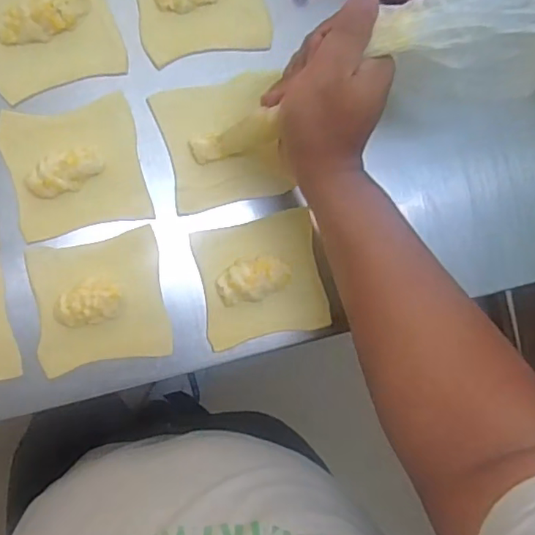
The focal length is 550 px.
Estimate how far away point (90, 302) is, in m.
0.431
